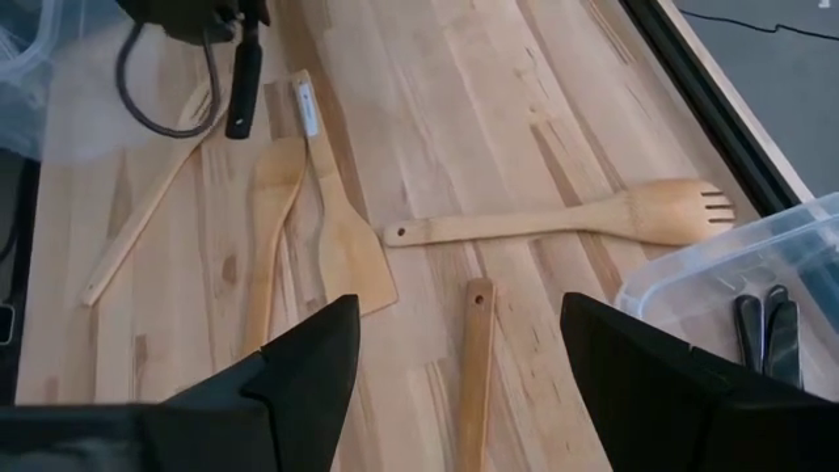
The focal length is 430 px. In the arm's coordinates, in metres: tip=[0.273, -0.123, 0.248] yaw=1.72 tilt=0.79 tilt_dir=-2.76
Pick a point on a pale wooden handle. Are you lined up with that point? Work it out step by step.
Pale wooden handle: pixel (476, 367)
Spot straight below the gripper: (511, 383)
Error right in the image ~ -0.027 m
Error up in the image ~ 0.013 m
Image right, in the arm's axes = (cos(yaw), sin(yaw)) = (cos(1.72), sin(1.72)) = (-0.149, 0.989)
Image up, in the arm's axes = (-sin(yaw), cos(yaw)) = (-0.989, -0.149)
Move = error right * image right + error up * image up = -0.027 * (-0.149, 0.989) + 0.013 * (-0.989, -0.149) = (-0.009, -0.029) m
Goal = tip + move = (0.273, -0.123) + (-0.009, -0.029) = (0.264, -0.152) m
Length of the move = sqrt((-0.009)**2 + (-0.029)**2) = 0.030 m
Lined up (within 0.02 m)? 0.030 >= 0.02, so no
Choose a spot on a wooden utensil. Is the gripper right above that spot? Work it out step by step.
Wooden utensil: pixel (674, 211)
Spot straight below the gripper: (511, 383)
Error right in the image ~ 0.144 m
Error up in the image ~ 0.133 m
Image right, in the arm's axes = (cos(yaw), sin(yaw)) = (cos(1.72), sin(1.72)) = (-0.149, 0.989)
Image up, in the arm's axes = (-sin(yaw), cos(yaw)) = (-0.989, -0.149)
Move = error right * image right + error up * image up = 0.144 * (-0.149, 0.989) + 0.133 * (-0.989, -0.149) = (-0.153, 0.123) m
Goal = tip + move = (0.273, -0.123) + (-0.153, 0.123) = (0.120, 0.000) m
Length of the move = sqrt((-0.153)**2 + 0.123**2) = 0.196 m
Lined up (within 0.02 m)? 0.196 >= 0.02, so no
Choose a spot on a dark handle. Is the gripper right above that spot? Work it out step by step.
Dark handle: pixel (249, 51)
Spot straight below the gripper: (511, 383)
Error right in the image ~ -0.241 m
Error up in the image ~ 0.322 m
Image right, in the arm's axes = (cos(yaw), sin(yaw)) = (cos(1.72), sin(1.72)) = (-0.149, 0.989)
Image up, in the arm's axes = (-sin(yaw), cos(yaw)) = (-0.989, -0.149)
Move = error right * image right + error up * image up = -0.241 * (-0.149, 0.989) + 0.322 * (-0.989, -0.149) = (-0.283, -0.286) m
Goal = tip + move = (0.273, -0.123) + (-0.283, -0.286) = (-0.010, -0.409) m
Length of the move = sqrt((-0.283)**2 + (-0.286)**2) = 0.402 m
Lined up (within 0.02 m)? 0.402 >= 0.02, so no
